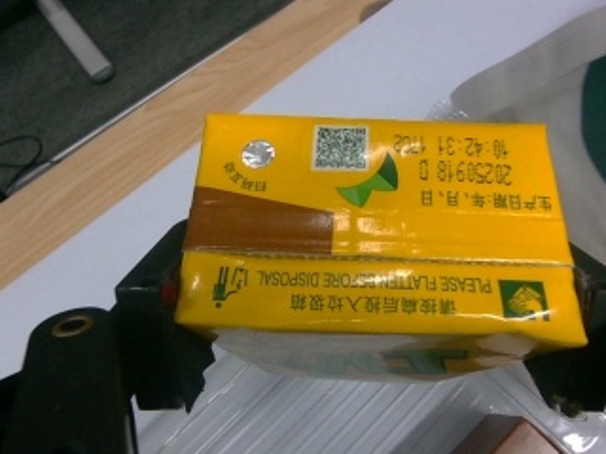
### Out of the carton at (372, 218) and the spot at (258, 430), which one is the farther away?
the spot at (258, 430)

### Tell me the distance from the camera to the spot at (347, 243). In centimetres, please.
7.3 cm

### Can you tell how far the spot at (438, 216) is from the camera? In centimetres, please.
7.4 cm

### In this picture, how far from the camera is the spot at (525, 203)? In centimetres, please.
7.4 cm

